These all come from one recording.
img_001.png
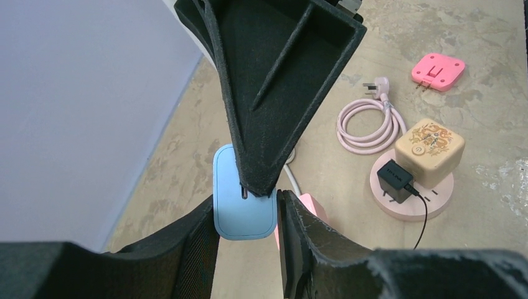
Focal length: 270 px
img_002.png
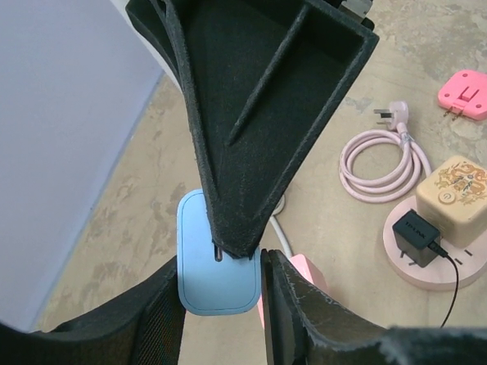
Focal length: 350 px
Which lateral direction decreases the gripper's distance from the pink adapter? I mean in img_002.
right
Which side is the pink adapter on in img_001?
right
